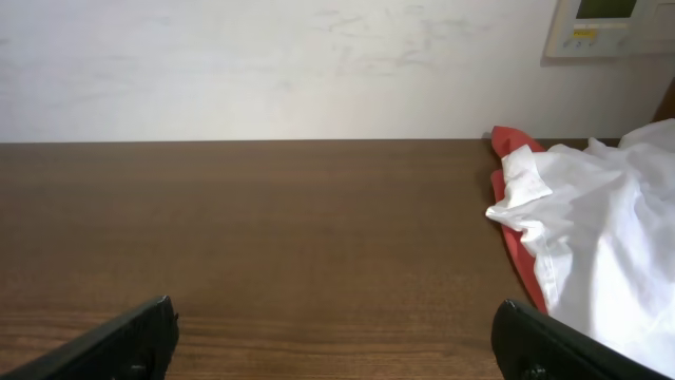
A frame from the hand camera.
To center on the white cloth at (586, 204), the arm must translate right.
The white cloth is at a depth of 346 millimetres.
